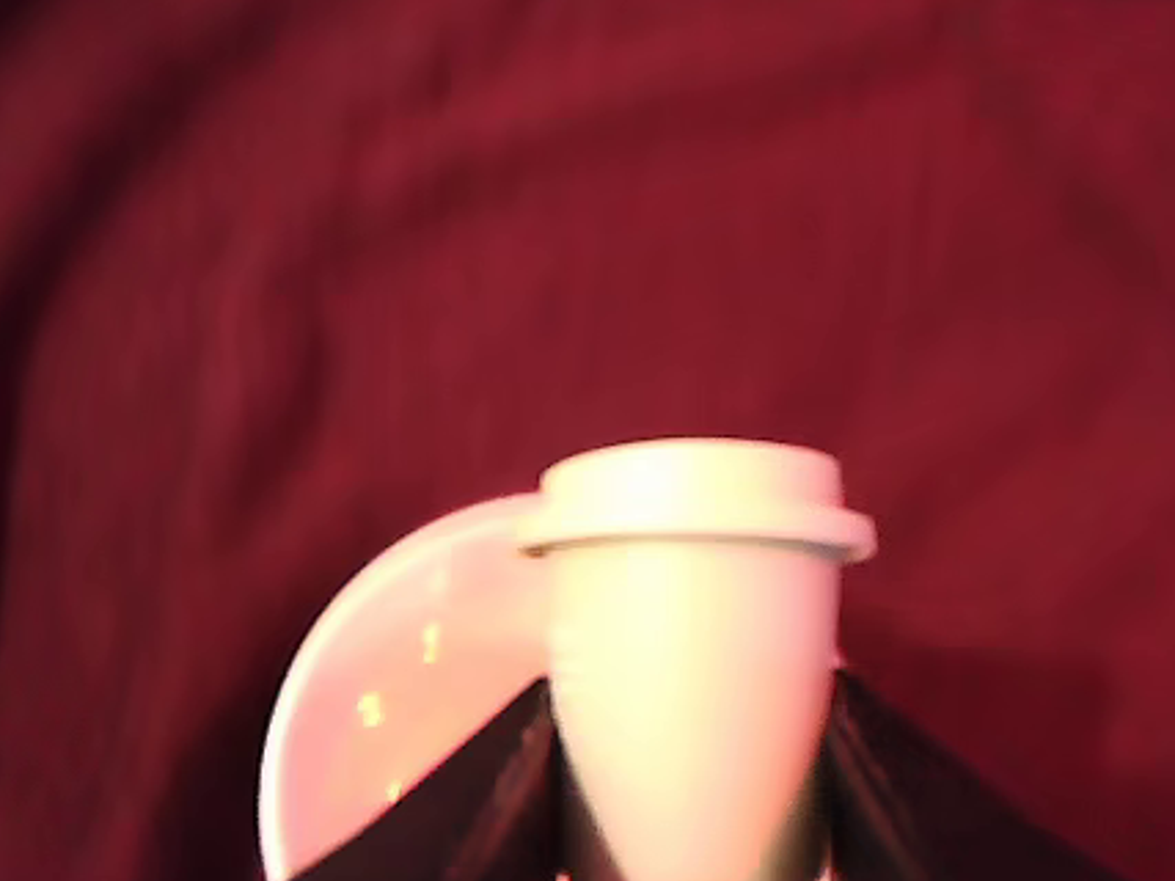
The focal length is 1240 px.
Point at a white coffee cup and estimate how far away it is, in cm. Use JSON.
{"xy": [697, 552], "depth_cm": 10.5}
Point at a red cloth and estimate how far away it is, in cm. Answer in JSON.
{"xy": [276, 158], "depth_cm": 30.3}
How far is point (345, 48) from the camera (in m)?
0.324
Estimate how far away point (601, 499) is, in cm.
10.7
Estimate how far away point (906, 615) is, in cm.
27.4
